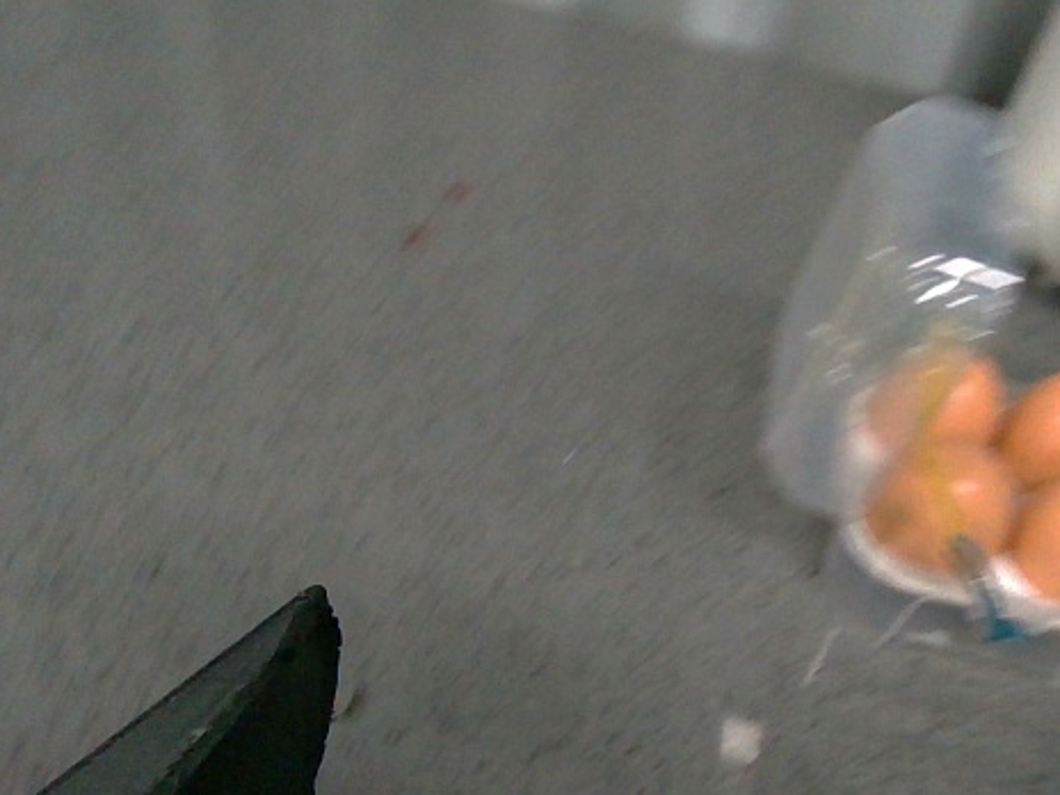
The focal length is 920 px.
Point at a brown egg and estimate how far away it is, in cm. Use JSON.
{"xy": [951, 487], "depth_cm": 25.6}
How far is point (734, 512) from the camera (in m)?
0.311
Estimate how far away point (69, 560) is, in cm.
26.0
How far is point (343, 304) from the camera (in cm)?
37.7
